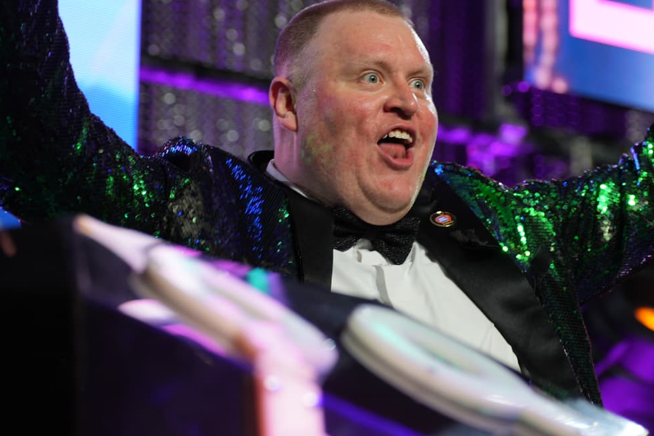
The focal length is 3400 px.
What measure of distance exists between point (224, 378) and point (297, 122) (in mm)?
2355

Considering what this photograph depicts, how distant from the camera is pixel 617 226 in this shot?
13.2 ft

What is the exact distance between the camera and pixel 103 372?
177 cm

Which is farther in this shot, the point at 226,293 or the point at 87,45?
the point at 87,45

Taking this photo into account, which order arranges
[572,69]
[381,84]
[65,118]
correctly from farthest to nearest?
[572,69]
[381,84]
[65,118]

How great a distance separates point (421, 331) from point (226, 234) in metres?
1.73

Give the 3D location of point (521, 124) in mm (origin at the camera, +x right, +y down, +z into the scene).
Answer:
(486, -234, 8487)

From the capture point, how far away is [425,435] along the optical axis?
1.94 metres

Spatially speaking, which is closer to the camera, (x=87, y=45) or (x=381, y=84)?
(x=381, y=84)

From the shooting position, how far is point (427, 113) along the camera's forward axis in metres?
4.06

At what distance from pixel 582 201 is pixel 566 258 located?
0.07 metres

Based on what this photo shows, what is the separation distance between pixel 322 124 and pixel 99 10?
8.14 ft

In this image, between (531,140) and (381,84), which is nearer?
(381,84)

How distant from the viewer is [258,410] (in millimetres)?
1852

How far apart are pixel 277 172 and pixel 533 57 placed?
4.12 m

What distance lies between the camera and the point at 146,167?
373cm

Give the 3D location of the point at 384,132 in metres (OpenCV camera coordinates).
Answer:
(0.07, -0.10, 4.01)

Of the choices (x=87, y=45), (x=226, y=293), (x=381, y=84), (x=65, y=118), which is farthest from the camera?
(x=87, y=45)

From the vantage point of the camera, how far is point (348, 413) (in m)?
1.90

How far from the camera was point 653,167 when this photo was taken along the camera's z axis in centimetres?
403

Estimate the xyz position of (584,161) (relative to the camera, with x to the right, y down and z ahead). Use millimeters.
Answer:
(659, -145, 8711)

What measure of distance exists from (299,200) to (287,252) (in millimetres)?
137

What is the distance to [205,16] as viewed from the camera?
8.70 meters
